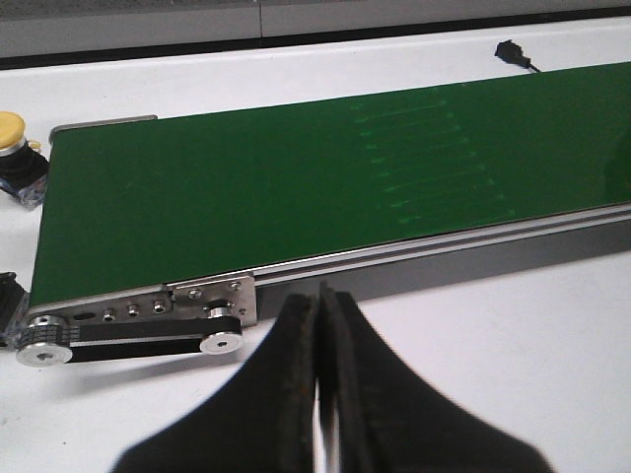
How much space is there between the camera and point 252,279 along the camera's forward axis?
0.993ft

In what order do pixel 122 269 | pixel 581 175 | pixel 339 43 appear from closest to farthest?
pixel 122 269
pixel 581 175
pixel 339 43

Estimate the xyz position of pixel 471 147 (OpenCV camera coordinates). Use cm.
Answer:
(11.9, -5.2, 37.2)

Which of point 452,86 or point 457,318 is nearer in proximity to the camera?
point 457,318

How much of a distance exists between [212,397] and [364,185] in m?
0.281

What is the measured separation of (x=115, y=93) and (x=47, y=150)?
94 mm

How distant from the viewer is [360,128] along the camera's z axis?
1.250ft

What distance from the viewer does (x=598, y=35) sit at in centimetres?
60.6

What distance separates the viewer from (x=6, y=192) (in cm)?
40.0

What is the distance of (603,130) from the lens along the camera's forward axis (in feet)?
1.275

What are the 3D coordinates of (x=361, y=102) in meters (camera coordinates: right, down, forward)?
(0.037, -0.092, 0.400)

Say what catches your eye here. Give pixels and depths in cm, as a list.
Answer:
- green belt (297, 187): 34.2 cm
- yellow button (10, 129): 36.3 cm

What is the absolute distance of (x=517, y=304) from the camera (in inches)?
14.57

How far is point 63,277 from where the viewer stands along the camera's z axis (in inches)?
11.50

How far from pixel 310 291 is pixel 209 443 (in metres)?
0.295

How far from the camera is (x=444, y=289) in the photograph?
0.376 m

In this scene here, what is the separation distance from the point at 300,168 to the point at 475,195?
0.414 ft

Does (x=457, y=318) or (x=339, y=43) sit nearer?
(x=457, y=318)
